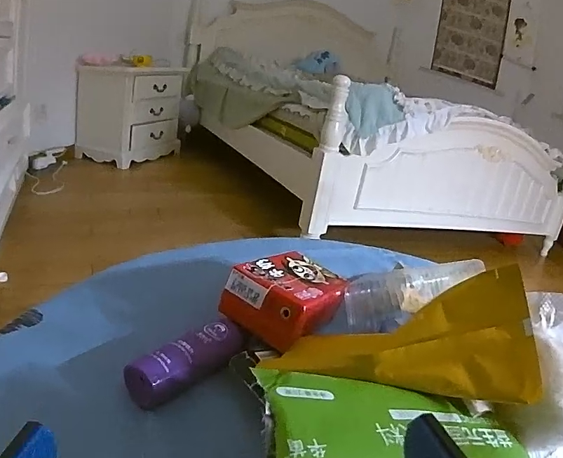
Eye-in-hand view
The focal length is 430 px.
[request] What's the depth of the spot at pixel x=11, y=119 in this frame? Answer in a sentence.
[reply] The distance from the camera to the spot at pixel x=11, y=119 is 1182 millimeters.
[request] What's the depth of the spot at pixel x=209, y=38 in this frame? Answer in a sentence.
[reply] The distance from the camera to the spot at pixel x=209, y=38 is 3134 millimeters.
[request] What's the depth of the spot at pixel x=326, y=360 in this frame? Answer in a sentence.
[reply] The distance from the camera to the spot at pixel x=326, y=360 is 179 millimeters.
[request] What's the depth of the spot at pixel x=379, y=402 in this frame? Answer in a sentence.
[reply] The distance from the camera to the spot at pixel x=379, y=402 is 155 millimeters.
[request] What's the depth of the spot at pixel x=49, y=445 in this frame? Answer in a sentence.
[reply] The distance from the camera to the spot at pixel x=49, y=445 is 86 millimeters.
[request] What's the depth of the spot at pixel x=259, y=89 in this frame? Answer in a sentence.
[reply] The distance from the camera to the spot at pixel x=259, y=89 is 2242 millimeters.
